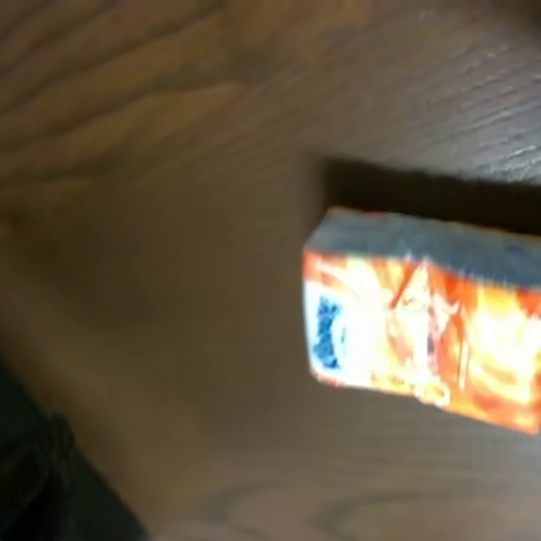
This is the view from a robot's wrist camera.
- Is the orange box seen at 439,335 further left than the gripper is? Write 1 for yes and 0 for no.
- 0
- Would the hand remain short of the orange box seen at 439,335 following a 3 centimeters forward move along its axis? Write 1 for yes and 0 for no.
- 1
